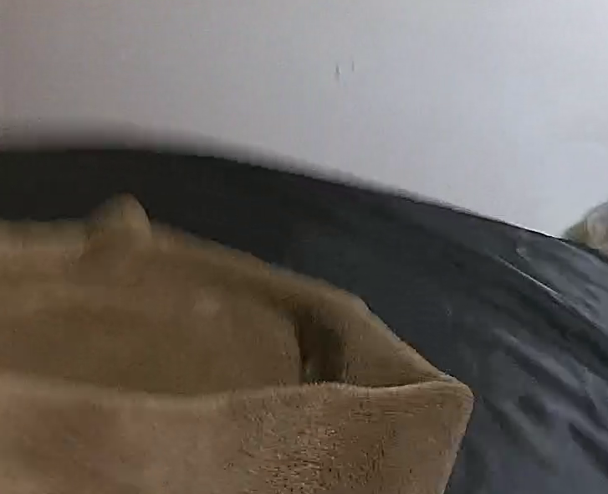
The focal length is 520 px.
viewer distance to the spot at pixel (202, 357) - 23 cm
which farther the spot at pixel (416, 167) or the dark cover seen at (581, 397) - The spot at pixel (416, 167)
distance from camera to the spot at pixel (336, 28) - 138 cm
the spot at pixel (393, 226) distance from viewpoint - 38 cm
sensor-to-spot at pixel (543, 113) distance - 137 cm
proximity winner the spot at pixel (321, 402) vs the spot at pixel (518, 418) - The spot at pixel (321, 402)
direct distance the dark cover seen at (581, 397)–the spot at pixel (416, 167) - 134 cm
